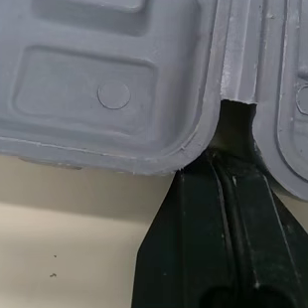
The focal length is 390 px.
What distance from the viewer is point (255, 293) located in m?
0.06

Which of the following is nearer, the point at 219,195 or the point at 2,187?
the point at 219,195

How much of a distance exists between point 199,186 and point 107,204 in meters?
0.03

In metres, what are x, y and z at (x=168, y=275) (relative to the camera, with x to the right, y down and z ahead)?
(0.002, 0.018, 0.058)

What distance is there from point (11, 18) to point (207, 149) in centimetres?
5.5

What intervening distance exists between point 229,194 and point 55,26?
0.06 meters

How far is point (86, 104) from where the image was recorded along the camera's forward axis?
3.55 inches

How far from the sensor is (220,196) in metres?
0.07

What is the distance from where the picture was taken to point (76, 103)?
3.55 inches

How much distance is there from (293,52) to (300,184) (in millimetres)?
29

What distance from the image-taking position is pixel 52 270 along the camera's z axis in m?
0.09

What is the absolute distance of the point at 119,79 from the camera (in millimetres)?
92

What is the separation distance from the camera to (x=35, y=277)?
9.3cm

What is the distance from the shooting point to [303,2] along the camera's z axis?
3.80 inches

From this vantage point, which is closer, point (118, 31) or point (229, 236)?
point (229, 236)

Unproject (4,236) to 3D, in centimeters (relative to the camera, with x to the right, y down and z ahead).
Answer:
(-3.4, 1.9, 9.4)

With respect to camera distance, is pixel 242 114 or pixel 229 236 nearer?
pixel 229 236

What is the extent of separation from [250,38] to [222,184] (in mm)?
32

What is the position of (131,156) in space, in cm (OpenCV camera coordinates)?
(-0.4, 0.0, 7.4)

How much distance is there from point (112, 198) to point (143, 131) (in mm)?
18

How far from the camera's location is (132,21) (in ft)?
0.31
